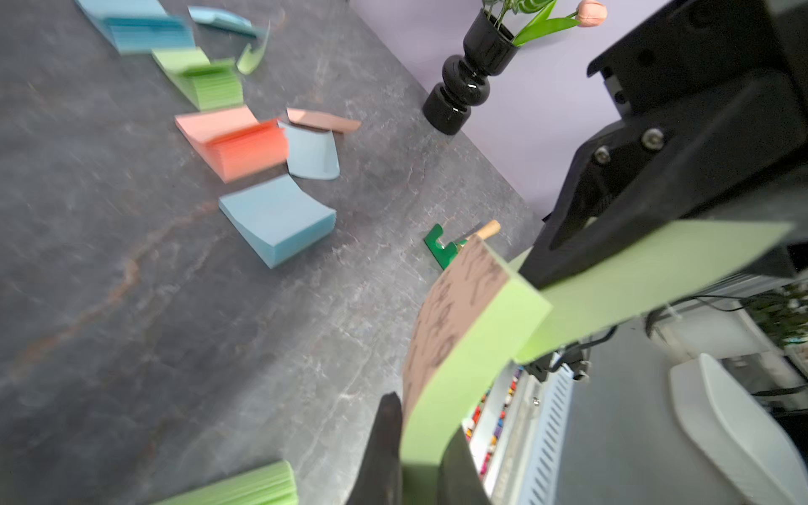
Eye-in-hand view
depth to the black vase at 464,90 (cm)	51.2
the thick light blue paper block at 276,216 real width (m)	0.077
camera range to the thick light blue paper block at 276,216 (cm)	27.3
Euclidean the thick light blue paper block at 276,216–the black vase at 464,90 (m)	0.408
